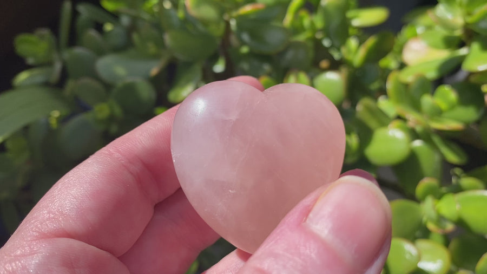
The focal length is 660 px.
Input: The point at (401, 149) vs the rose quartz heart @ (254, 155), which is nearer the lens?
Output: The rose quartz heart @ (254, 155) is the nearer one.
Input: whether the point at (28, 44) is farther from the viewer than the point at (253, 163)
Return a boolean.
Output: True
Input: Estimate how far from the lens the point at (102, 43) is. Measure in m.
Output: Roughly 0.265 m from the viewpoint.
Input: Measure the point at (28, 44) to the point at (253, 163), straight line. Measure in m.
Output: Estimated: 0.125 m.
